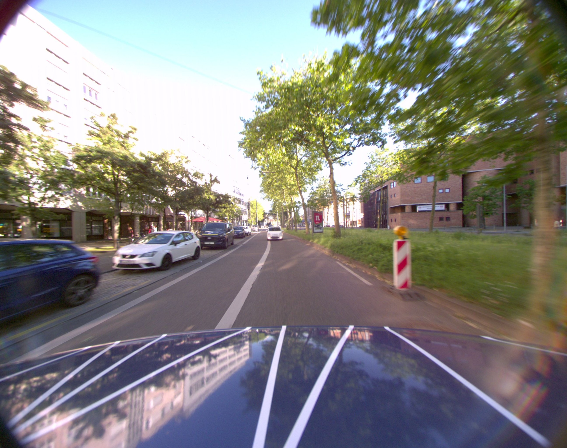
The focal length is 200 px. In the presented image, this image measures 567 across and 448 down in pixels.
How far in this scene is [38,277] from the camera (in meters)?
3.48

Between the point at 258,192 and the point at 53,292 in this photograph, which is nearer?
the point at 53,292

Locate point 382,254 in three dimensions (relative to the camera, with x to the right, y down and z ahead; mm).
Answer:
(3519, 1038, 7189)

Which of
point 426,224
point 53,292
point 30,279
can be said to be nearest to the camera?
point 30,279

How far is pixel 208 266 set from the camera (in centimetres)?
861

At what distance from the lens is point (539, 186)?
10.6ft

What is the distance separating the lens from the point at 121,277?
6910 mm

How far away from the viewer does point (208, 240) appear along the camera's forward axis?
43.0ft

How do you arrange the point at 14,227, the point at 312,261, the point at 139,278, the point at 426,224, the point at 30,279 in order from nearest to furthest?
the point at 30,279
the point at 139,278
the point at 312,261
the point at 14,227
the point at 426,224

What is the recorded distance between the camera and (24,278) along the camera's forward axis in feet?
10.8

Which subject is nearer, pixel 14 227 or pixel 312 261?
pixel 312 261

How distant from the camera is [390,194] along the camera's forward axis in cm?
5655

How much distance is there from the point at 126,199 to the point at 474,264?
89.9 feet

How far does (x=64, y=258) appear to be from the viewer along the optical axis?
13.2 ft

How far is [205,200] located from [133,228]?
1440 cm

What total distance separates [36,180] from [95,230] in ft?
42.2

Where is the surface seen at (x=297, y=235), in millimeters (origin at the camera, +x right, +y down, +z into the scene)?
(1586, 1122, 24562)

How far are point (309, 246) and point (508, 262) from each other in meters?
10.2

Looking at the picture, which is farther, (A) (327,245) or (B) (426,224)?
(B) (426,224)

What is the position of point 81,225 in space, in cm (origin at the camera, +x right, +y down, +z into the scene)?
(-2129, -6, 2086)

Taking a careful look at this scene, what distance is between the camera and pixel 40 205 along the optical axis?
14473 millimetres

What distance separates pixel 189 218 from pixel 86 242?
59.8ft

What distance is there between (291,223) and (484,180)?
3619 cm
